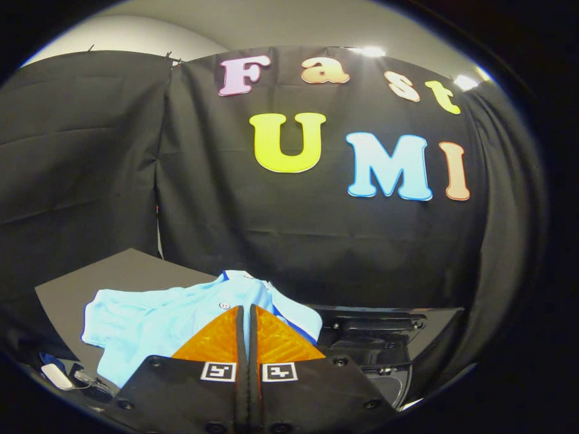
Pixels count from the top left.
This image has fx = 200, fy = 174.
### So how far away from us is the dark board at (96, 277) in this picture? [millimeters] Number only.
244

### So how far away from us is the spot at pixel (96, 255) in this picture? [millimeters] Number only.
531

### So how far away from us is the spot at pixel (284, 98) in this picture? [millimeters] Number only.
774

